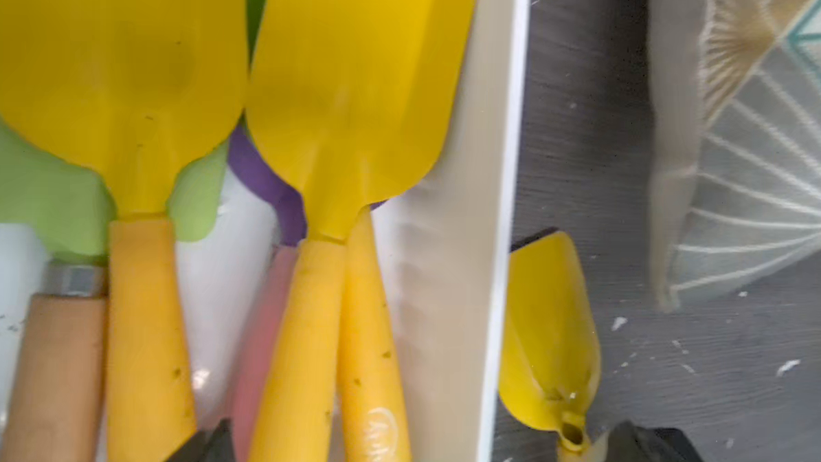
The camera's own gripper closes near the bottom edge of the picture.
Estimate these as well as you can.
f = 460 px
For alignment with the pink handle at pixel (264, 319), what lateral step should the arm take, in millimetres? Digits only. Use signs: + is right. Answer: -50
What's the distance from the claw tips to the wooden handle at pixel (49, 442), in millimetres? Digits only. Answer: 103
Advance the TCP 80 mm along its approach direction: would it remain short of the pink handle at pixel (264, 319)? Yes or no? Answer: no
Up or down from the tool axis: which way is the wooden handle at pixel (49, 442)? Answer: down
